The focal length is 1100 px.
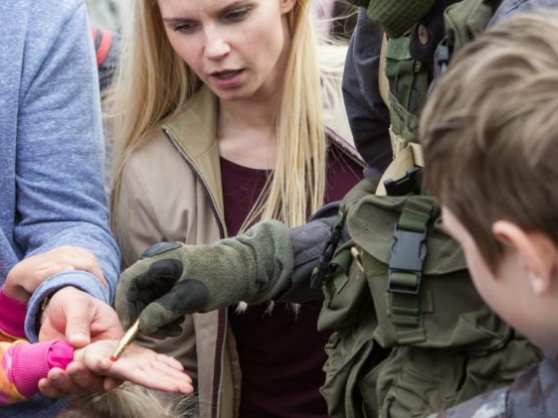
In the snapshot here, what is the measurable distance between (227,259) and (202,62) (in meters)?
1.11

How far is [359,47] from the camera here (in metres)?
2.54

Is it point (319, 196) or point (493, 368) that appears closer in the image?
point (493, 368)

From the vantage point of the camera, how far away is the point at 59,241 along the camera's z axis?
9.63 ft

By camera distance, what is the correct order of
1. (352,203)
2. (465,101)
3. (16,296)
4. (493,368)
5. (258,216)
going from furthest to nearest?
(258,216), (16,296), (352,203), (493,368), (465,101)

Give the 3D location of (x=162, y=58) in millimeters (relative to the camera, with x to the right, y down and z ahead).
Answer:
(-377, -489, 3568)

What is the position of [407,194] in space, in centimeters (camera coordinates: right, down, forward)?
(25, -3, 219)

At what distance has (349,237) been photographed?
2379 millimetres

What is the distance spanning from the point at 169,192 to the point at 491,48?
6.52 feet

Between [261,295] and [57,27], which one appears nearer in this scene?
[261,295]

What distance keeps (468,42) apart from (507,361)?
552mm

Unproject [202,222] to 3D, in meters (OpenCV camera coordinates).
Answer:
(-0.23, 0.04, 3.38)

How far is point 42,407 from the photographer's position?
2.91 meters

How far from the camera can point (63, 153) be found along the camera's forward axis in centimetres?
306

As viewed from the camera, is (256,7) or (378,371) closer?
(378,371)

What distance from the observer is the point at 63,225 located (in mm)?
3004

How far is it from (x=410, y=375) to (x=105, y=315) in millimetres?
905

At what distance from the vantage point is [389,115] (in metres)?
2.55

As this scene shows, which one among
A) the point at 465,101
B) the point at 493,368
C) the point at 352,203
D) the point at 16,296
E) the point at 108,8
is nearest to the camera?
the point at 465,101

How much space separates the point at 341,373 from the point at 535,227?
33.9 inches

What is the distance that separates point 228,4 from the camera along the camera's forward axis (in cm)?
333

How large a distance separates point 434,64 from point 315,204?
1.32 meters

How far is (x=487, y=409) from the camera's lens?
5.66 feet
